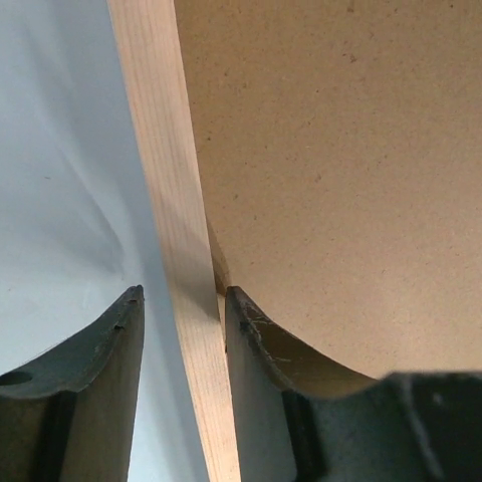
<question>In the approach direction, what's the distance between the fingertips and the wood rail @ (166, 152) in mm? Digits only.</question>
<answer>24</answer>
<question>how far sideways is the wood rail @ (166, 152) from the tool tip
Give it in mm. Digits only. Use signs: + is right.</question>
<answer>-5</answer>
